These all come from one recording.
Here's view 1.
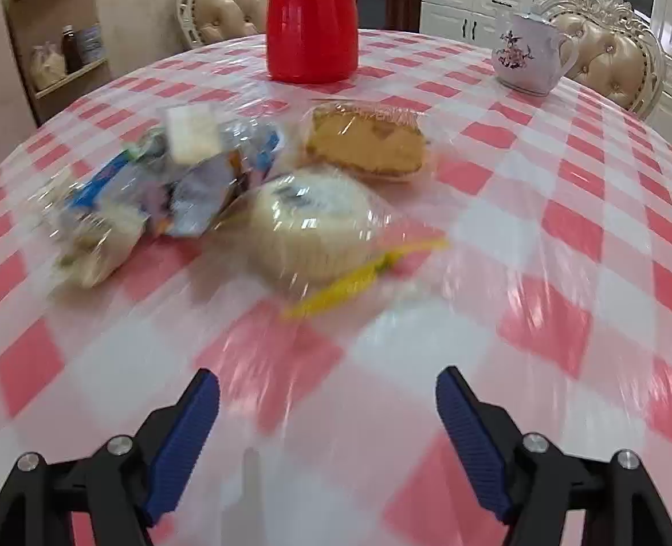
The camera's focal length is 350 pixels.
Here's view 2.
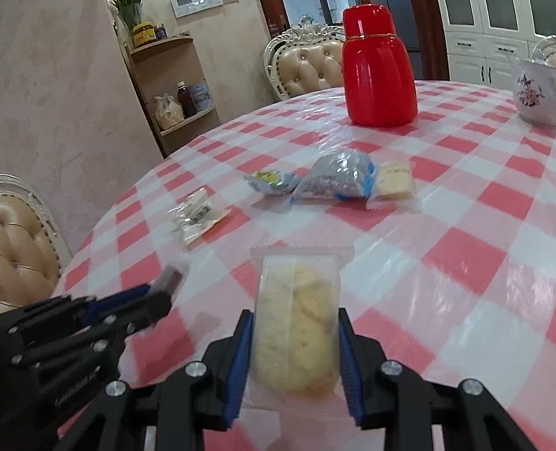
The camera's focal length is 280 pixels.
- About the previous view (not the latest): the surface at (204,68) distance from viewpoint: 550 millimeters.
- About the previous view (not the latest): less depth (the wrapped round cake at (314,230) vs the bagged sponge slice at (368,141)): The wrapped round cake.
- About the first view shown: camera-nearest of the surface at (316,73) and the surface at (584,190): The surface at (584,190).
